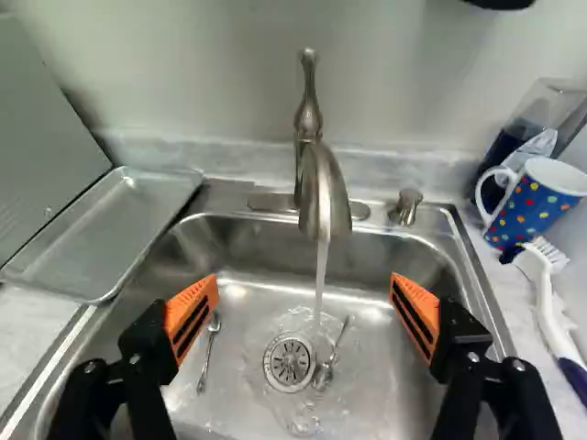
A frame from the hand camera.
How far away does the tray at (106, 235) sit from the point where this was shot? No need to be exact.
Close to 42 centimetres.
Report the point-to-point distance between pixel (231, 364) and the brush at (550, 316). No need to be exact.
Around 56 centimetres.
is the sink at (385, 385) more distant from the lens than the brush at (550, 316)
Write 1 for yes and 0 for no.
1
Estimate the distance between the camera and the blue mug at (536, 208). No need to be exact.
The blue mug at (536, 208) sits about 31 centimetres away.
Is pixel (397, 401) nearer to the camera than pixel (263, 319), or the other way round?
Pixel (397, 401), it seems.
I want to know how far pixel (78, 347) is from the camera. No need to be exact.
Approximately 30 centimetres.
